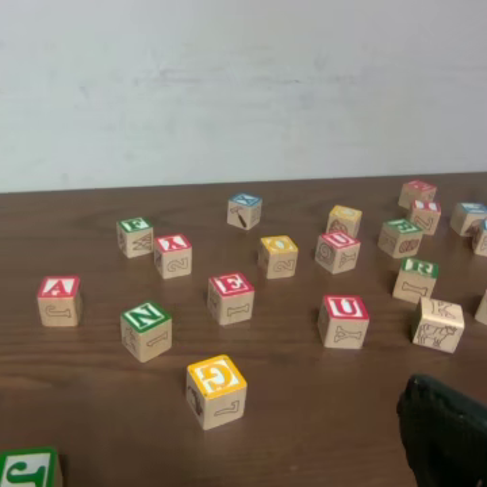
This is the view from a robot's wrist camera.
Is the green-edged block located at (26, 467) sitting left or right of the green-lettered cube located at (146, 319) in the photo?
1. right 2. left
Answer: 2. left
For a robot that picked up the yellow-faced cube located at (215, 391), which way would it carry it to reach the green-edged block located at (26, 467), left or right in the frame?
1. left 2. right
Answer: 1. left
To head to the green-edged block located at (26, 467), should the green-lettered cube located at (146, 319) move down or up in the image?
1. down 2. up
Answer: 1. down
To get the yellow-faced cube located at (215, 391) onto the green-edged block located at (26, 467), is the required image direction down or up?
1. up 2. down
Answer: 2. down
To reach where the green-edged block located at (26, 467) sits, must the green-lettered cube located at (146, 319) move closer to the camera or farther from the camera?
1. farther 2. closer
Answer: 2. closer
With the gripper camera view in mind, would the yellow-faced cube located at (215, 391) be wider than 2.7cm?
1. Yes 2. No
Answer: 1. Yes
